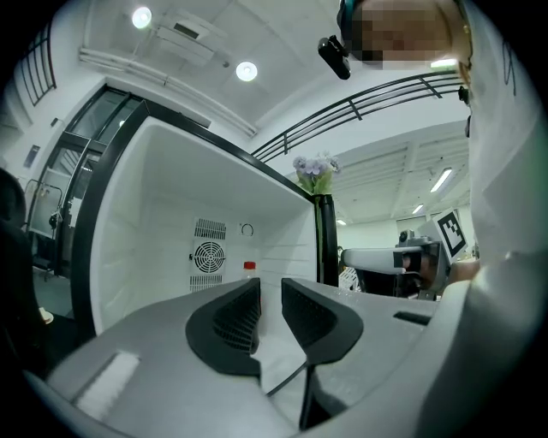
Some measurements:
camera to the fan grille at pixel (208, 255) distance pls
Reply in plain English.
From the lens, the fan grille at pixel (208, 255) is about 12.2 inches away.
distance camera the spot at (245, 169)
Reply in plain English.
The distance between the lens and the spot at (245, 169) is 7.8 inches.
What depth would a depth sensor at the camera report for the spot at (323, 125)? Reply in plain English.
As far as I can tell, the spot at (323, 125) is 83.8 inches from the camera.
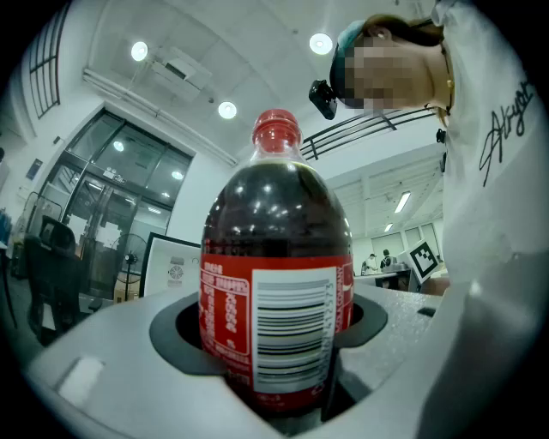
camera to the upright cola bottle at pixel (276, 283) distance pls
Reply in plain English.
From the lens, the upright cola bottle at pixel (276, 283) is about 1.8 inches away.
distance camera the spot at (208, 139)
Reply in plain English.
The distance between the lens and the spot at (208, 139) is 145.2 inches.
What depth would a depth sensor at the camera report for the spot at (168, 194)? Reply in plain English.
As far as I can tell, the spot at (168, 194) is 115.8 inches from the camera.
